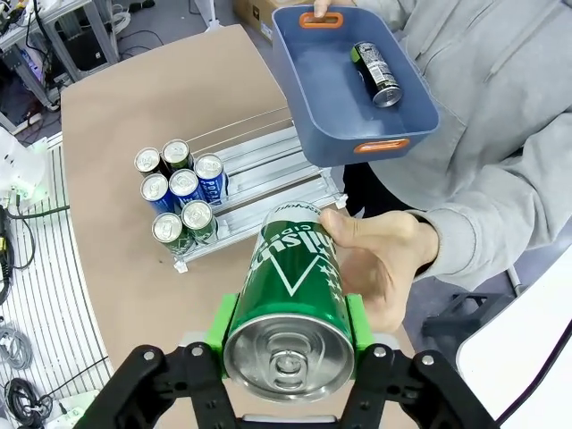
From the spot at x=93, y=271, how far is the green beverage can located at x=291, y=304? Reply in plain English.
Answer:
The distance separating the spot at x=93, y=271 and the green beverage can located at x=291, y=304 is roughly 66 centimeters.
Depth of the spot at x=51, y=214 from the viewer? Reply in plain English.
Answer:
From the lens, the spot at x=51, y=214 is about 77 centimeters away.
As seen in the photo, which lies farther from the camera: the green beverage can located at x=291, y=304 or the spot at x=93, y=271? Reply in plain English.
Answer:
From the camera's viewpoint, the farther of the green beverage can located at x=291, y=304 and the spot at x=93, y=271 is the spot at x=93, y=271.
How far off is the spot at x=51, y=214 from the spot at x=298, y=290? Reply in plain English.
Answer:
Straight-line distance, the spot at x=298, y=290 to the spot at x=51, y=214: 95 centimeters.
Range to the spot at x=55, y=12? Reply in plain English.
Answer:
The camera is separated from the spot at x=55, y=12 by 108 centimeters.
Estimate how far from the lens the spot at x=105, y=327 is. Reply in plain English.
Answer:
Seen from the camera, the spot at x=105, y=327 lies at a depth of 58 centimeters.
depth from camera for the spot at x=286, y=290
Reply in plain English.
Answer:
In this image, the depth of the spot at x=286, y=290 is roughly 12 centimeters.
